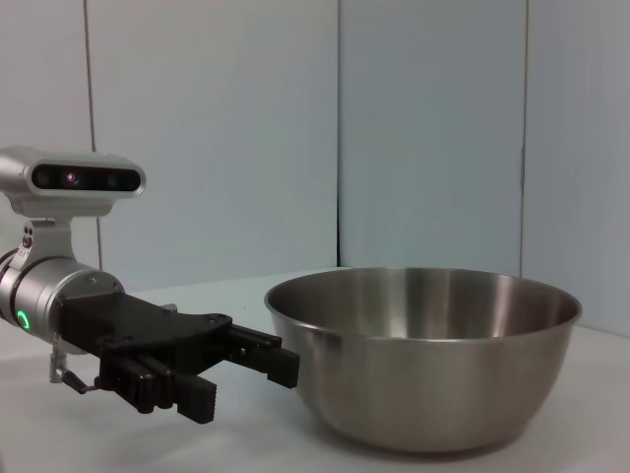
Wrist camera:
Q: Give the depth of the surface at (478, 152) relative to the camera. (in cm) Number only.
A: 78
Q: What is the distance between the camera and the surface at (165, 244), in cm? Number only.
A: 93
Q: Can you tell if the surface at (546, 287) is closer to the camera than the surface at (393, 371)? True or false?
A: False
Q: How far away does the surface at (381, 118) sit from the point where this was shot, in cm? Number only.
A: 95
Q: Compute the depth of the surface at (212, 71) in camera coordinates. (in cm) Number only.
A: 93
